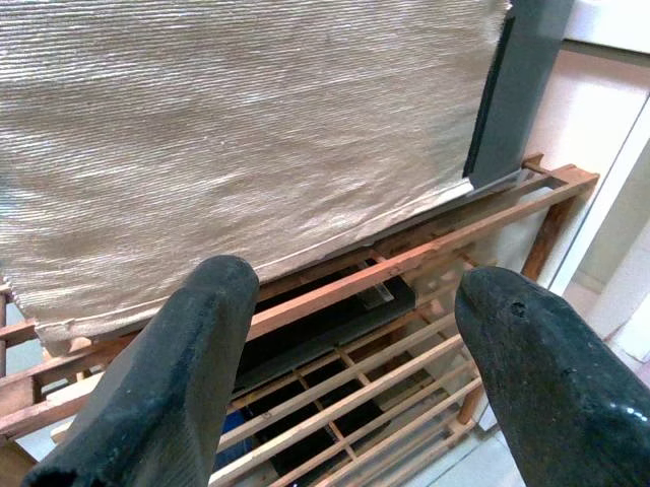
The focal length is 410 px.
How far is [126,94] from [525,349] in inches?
7.32

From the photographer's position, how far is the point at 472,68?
11.49 inches

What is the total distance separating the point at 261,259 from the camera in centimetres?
27.1

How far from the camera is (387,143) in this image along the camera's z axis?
0.282m

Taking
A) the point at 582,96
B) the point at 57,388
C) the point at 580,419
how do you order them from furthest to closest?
the point at 582,96 > the point at 57,388 > the point at 580,419

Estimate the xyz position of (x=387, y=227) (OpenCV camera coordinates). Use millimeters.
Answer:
(50, -10, 330)

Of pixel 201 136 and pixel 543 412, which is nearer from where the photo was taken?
pixel 543 412

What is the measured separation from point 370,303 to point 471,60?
1.020 ft

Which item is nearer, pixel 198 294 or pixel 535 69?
pixel 198 294

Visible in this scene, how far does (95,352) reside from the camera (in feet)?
0.839

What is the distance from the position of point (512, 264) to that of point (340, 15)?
490 millimetres

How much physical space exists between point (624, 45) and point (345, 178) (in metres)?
0.350

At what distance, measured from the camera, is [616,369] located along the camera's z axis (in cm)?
6.0

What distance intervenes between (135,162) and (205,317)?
0.155 m

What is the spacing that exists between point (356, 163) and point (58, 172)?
17.3cm

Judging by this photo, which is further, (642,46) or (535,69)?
(642,46)

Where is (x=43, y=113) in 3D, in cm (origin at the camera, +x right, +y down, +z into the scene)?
(-11.9, -5.4, 16.8)

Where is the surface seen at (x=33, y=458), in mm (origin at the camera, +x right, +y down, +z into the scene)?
(-199, 148, 272)

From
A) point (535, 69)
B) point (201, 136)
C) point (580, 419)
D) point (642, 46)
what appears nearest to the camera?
point (580, 419)

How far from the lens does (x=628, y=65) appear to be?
1.375ft

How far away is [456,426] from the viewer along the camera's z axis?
0.802 m

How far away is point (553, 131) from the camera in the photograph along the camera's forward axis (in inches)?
19.84

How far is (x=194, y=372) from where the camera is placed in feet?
0.202
